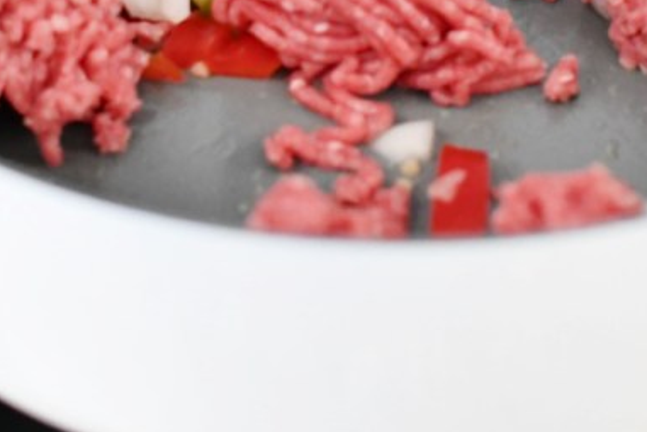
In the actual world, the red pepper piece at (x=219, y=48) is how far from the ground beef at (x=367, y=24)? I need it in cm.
Roughly 3.6 cm.
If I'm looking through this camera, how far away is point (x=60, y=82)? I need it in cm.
Roughly 52.6 cm.
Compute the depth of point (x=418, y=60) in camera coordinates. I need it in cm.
Roughly 54.3 cm.
